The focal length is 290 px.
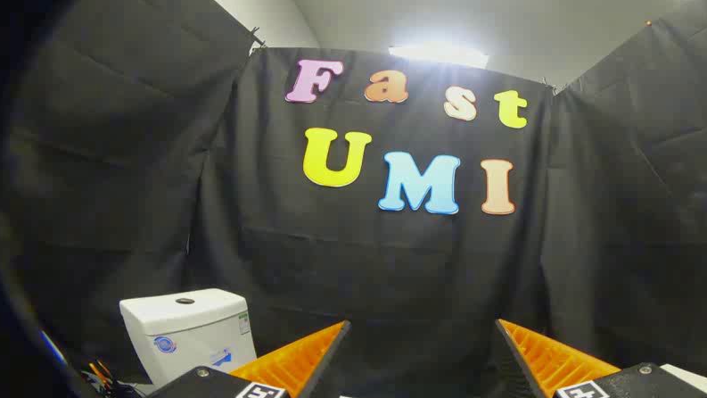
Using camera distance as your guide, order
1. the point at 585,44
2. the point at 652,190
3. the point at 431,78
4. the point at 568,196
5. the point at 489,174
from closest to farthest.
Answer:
the point at 652,190 < the point at 568,196 < the point at 489,174 < the point at 431,78 < the point at 585,44

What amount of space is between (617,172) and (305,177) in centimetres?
130.0

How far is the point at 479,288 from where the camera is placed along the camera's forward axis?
108.5 cm

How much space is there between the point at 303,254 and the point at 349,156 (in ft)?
1.793

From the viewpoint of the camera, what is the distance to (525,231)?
1.105 metres

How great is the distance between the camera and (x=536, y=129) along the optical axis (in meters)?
1.263

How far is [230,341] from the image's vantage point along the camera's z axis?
0.592 metres

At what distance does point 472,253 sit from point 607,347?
2.332 ft

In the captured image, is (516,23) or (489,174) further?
(516,23)

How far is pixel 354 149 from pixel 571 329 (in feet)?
4.152

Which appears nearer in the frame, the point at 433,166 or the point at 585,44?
the point at 433,166

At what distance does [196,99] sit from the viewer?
124.8cm

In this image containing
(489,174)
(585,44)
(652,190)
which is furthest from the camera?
(585,44)

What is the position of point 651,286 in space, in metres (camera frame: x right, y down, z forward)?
(0.797, 0.291, 0.453)

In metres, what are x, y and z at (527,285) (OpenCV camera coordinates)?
(0.705, 0.423, 1.013)

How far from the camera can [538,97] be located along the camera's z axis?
4.370 ft

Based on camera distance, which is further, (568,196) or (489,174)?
(489,174)

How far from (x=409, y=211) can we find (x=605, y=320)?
0.919 meters

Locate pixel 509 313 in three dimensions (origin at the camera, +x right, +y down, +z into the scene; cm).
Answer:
(63.6, 57.5, 103.0)

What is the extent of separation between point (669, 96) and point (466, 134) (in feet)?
3.170

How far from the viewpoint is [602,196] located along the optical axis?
784 millimetres

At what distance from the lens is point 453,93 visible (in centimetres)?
141.1

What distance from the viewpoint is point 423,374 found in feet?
3.362
